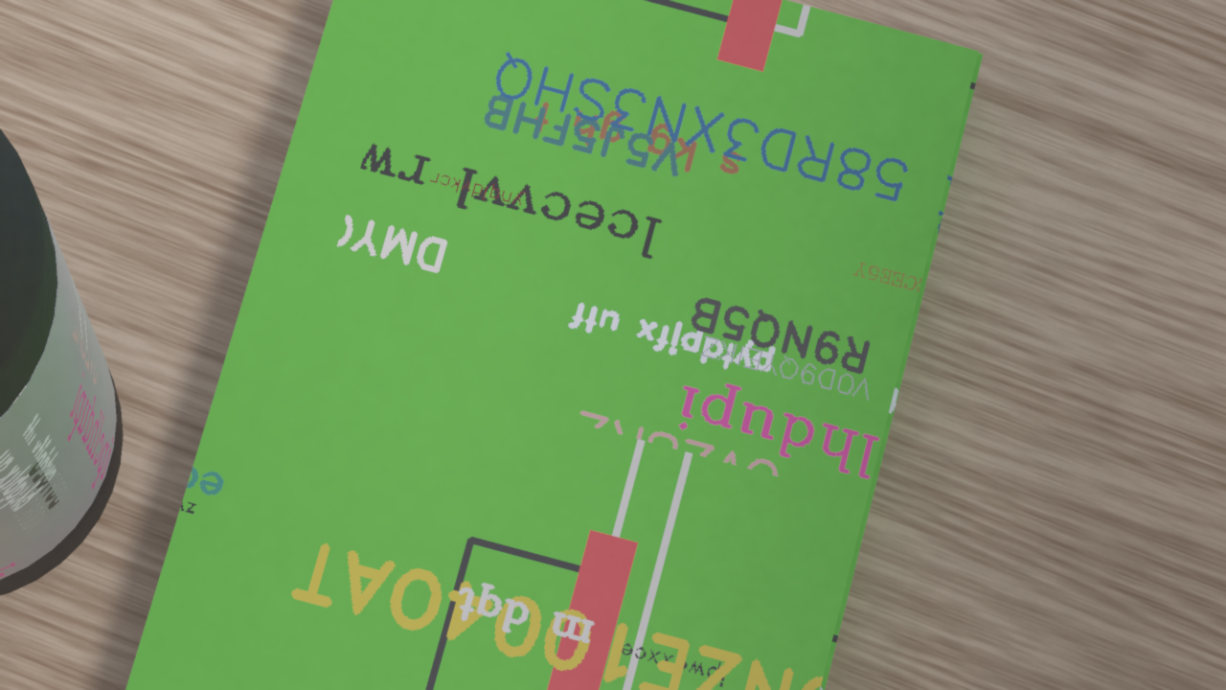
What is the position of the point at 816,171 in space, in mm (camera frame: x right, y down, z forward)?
(39, -33, 658)

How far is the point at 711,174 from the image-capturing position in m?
0.66

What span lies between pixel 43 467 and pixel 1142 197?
0.23m

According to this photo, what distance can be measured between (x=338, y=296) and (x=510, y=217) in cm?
3.6

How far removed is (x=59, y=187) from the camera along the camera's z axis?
67.0cm

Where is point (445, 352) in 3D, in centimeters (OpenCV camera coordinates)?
(-3.1, 0.1, 64.6)

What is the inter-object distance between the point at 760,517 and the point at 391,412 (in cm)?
7.2

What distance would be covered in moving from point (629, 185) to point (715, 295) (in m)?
0.03

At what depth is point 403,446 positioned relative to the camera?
641 millimetres

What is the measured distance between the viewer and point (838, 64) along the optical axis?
66.3 cm

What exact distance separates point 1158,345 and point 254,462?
178 millimetres

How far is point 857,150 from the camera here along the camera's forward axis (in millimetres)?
659

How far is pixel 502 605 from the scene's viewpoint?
2.083ft

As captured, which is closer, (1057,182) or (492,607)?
(492,607)

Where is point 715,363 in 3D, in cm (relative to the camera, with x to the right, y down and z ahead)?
(1.9, 0.4, 64.8)

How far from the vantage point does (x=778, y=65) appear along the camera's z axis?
0.66m

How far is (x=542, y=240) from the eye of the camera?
652 mm

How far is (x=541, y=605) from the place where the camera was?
25.01 inches

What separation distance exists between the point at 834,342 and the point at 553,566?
0.07 metres
